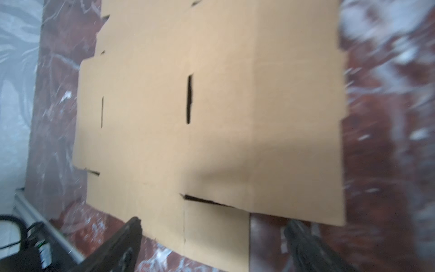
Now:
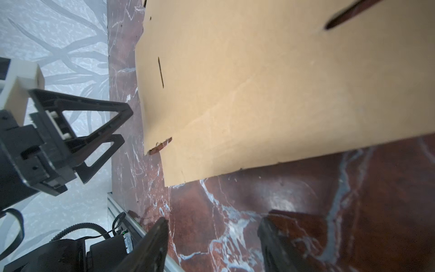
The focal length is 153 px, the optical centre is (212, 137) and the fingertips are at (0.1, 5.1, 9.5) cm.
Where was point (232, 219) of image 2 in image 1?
[160, 247]
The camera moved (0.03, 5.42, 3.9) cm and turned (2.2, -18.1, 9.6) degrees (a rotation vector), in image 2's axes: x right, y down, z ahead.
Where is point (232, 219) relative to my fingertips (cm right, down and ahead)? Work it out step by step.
In image 1: (160, 247)
Lens distortion: small, but non-square pixels can throw off triangulation
Estimated depth ~ 11.6 cm
Right of the camera ~ 1.5 cm
Down from the camera ~ 5.8 cm
Offset = (right, down, depth) - fingertips = (1.5, 5.8, 11.6) - (0.1, 5.1, 9.5) = (1.4, 0.7, 2.1) cm
Between the fingers? no
